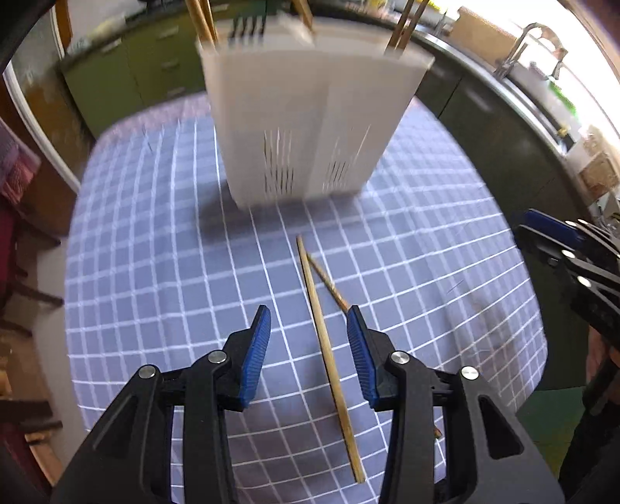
Q: Looking at this photo, is the white slotted utensil holder at (310, 120) or point (479, 107) farther from where the picture was taken?
A: point (479, 107)
Q: Looking at this photo, is point (301, 49) or point (199, 276) farther from where the picture was taken?
A: point (199, 276)
Q: Looking at this photo, is point (140, 116) or point (281, 66) farther from where the picture was taken?
A: point (140, 116)
Q: Looking at this photo, is point (433, 348) or point (466, 177) farther from where the picture was taken?
A: point (466, 177)
